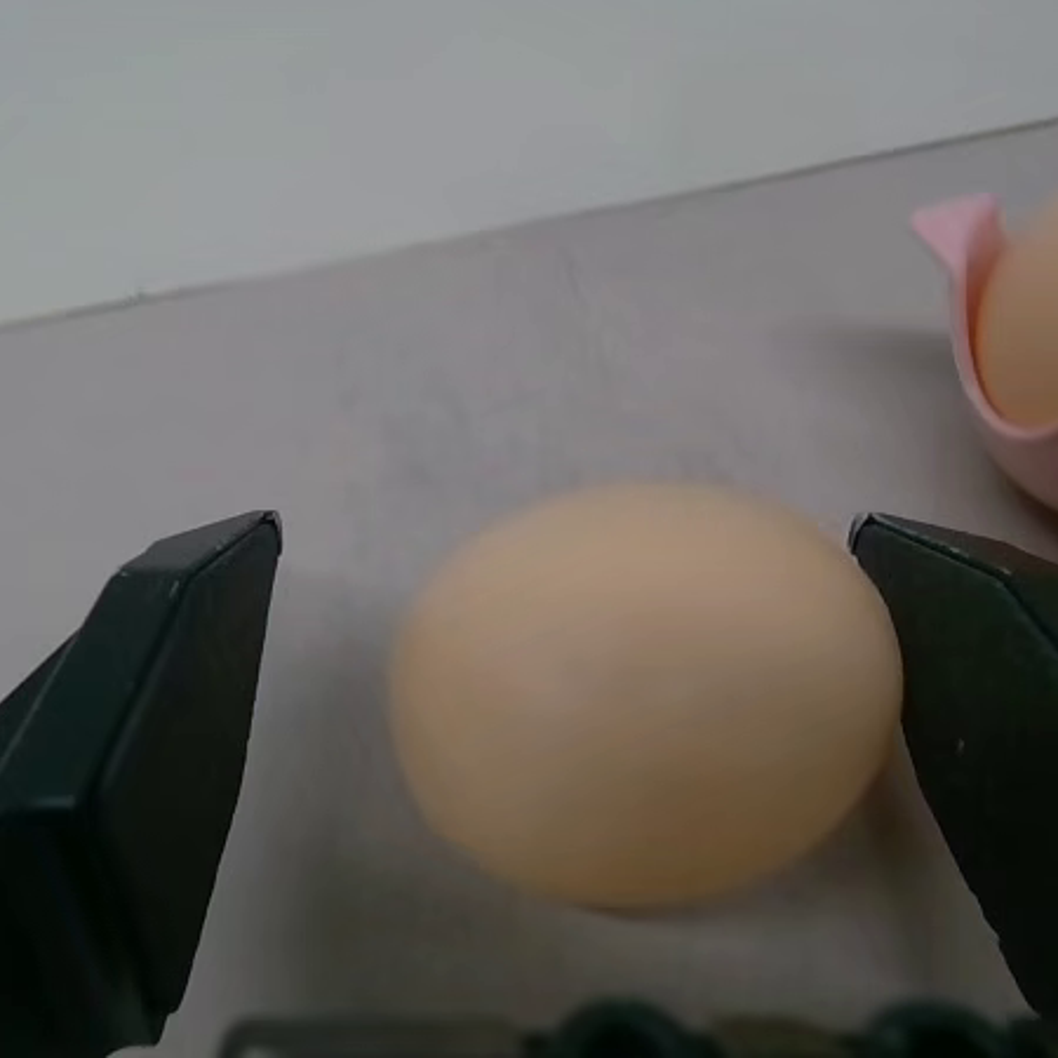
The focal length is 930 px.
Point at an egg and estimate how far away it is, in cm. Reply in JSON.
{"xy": [650, 675], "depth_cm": 7.2}
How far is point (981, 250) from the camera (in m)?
0.11
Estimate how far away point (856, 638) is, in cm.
7.8
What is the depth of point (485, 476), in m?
0.12
